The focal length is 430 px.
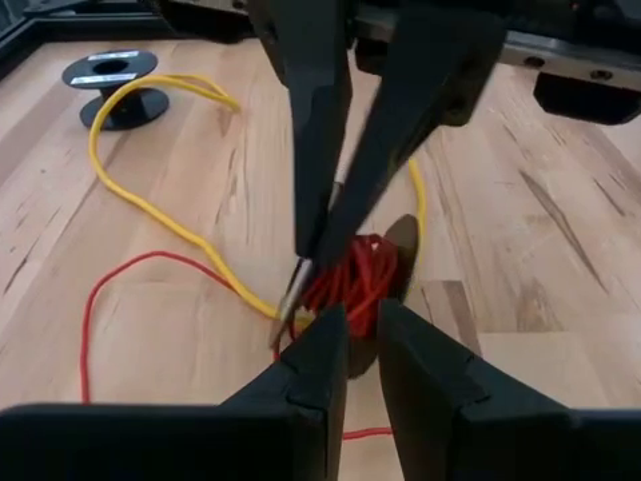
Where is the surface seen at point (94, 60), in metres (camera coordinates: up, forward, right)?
(0.136, 0.328, -0.171)

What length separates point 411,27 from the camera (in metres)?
0.13

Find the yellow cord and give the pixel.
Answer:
(150,209)

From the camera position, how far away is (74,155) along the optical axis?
0.30m

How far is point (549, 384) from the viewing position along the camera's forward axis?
17.7 centimetres

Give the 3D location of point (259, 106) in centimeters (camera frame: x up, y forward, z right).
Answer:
(10.5, 34.1, -4.8)

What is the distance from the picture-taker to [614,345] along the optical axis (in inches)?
7.42

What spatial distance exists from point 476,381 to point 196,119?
0.31 m

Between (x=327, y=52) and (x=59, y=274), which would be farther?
(x=59, y=274)

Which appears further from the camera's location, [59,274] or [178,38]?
[178,38]

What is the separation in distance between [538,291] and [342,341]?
0.548ft

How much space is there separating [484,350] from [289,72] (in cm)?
14.0

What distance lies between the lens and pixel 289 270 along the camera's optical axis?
0.731ft

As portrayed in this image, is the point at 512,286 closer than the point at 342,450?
No

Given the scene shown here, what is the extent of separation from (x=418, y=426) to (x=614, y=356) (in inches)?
6.23

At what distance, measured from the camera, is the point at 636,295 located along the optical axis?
20.7cm

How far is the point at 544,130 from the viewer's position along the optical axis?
31.1 centimetres

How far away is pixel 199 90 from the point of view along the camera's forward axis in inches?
12.66
